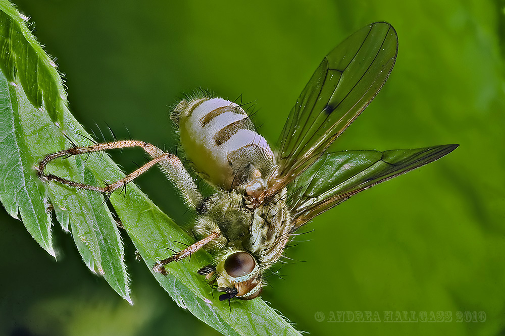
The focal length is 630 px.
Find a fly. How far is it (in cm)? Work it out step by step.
Location: (268, 173)
Edges: (153, 267), (395, 58)
Span in pixels = √((395 − 153)² + (267 − 58)²) = 320 px
True span ≈ 1.3 cm
Distance = focal length × true span ÷ span in pixels = 630 × 1.3 ÷ 320 = 2.6 cm
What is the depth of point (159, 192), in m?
0.03
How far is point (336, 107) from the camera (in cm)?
2.5
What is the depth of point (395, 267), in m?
0.03
